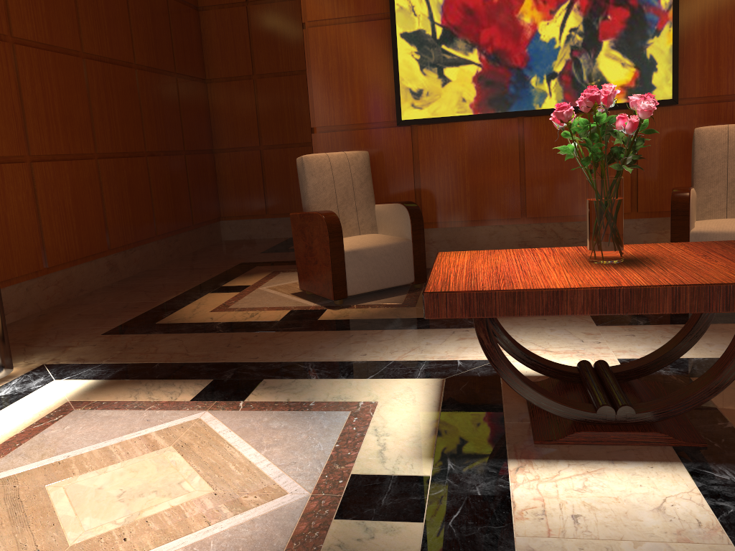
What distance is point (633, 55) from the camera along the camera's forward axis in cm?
447

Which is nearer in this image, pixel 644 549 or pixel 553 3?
pixel 644 549

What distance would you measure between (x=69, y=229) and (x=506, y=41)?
3.54 meters

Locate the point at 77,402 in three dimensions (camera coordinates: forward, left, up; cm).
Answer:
(269, 123, -65)

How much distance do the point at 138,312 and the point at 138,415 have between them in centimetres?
187

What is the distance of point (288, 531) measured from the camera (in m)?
1.67

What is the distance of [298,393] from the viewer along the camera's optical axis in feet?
8.61

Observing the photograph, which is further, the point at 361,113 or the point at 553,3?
the point at 361,113

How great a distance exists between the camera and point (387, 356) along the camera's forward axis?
300 cm

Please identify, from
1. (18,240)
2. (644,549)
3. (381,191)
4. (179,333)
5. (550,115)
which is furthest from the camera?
(381,191)

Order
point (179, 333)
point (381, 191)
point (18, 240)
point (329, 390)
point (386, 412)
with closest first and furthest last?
point (386, 412)
point (329, 390)
point (179, 333)
point (18, 240)
point (381, 191)

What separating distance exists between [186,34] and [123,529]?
6155mm

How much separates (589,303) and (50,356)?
2839mm

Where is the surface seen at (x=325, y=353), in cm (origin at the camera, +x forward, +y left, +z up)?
(312, 21, -51)

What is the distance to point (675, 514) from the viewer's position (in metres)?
1.63

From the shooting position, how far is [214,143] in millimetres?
7459

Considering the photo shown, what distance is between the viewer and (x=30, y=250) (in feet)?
14.4

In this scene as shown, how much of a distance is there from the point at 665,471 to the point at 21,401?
2.54 metres

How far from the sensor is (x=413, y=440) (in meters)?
2.14

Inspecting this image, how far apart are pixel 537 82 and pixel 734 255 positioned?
277 cm

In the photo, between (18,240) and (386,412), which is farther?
(18,240)

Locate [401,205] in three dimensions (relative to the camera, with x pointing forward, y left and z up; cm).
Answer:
(433, -23, 30)

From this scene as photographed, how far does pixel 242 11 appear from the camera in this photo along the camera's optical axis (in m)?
7.14
